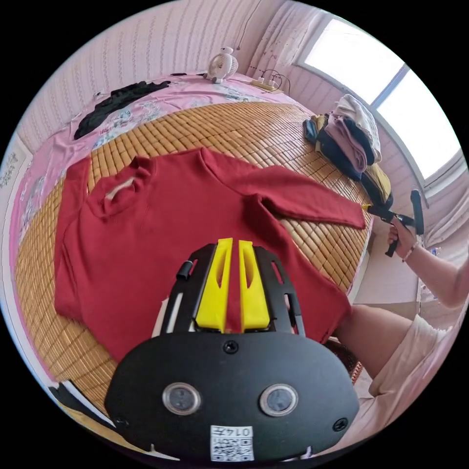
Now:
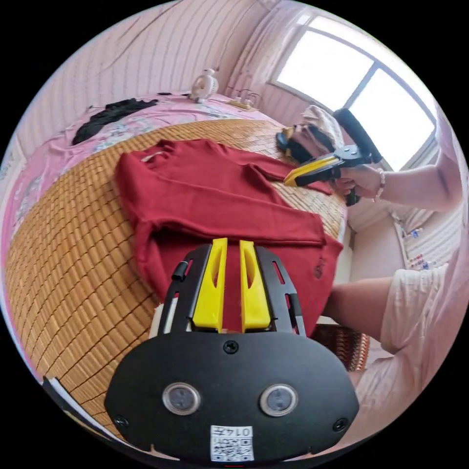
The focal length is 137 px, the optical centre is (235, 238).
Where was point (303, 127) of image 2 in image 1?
[337, 119]
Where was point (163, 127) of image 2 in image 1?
[172, 113]
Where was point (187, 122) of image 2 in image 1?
[200, 105]
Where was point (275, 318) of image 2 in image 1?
on the gripper
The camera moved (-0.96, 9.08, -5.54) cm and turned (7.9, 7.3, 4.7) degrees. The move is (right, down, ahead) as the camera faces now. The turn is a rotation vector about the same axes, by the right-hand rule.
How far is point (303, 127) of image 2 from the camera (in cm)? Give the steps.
Same point in image 1: (337, 119)
Lens distortion: too large to triangulate
Depth ~ 47.3 cm
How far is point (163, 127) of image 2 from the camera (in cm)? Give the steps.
Same point in image 1: (172, 113)
Lens distortion: too large to triangulate
Depth ~ 45.0 cm
